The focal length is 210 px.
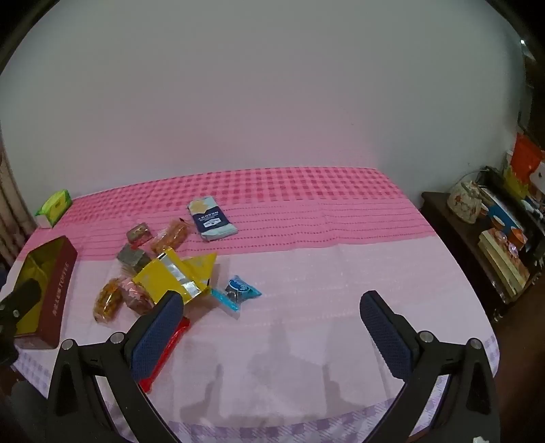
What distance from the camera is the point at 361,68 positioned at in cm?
37.0

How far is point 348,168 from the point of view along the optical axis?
1.792ft

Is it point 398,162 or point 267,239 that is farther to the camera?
point 398,162

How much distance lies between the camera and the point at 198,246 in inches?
12.80

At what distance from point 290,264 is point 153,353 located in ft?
0.822

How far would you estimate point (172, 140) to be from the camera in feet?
1.479

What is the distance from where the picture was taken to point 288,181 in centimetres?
51.8

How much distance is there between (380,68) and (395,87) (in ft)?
0.225

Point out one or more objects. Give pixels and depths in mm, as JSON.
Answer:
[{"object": "small blue candy", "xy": [238, 291], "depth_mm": 237}]

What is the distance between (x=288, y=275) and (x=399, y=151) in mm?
525

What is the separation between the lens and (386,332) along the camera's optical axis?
0.236ft

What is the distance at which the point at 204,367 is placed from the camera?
18.0cm

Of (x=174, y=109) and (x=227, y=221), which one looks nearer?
(x=227, y=221)

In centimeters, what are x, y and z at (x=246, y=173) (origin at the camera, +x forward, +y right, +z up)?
(54.1, -6.6, 15.3)

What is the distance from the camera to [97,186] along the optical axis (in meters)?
0.483

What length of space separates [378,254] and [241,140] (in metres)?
0.398

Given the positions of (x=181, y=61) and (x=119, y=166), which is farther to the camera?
(x=119, y=166)

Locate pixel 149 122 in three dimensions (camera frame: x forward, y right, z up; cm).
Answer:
(41.0, -30.4, 27.3)
